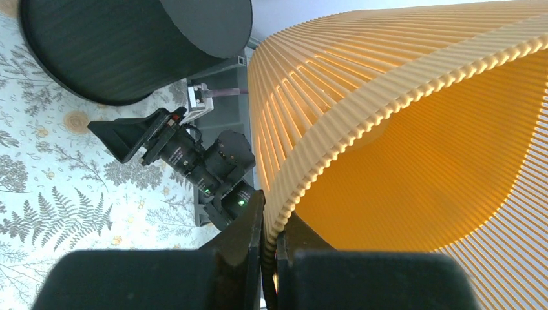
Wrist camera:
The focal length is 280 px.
How far from the camera would you say the spot at (340, 104) is? (Unit: cm) Answer: 8.7
How far from the camera would you say the spot at (112, 91) is? (Unit: cm) Answer: 45.3
Of the orange slatted basket near (420, 161) and the spot at (320, 123), which sits deeper in the scene? Answer: orange slatted basket near (420, 161)
At which pixel can you see a black ribbed bin, and how far away, in cm? Answer: (129, 45), 35.4 cm
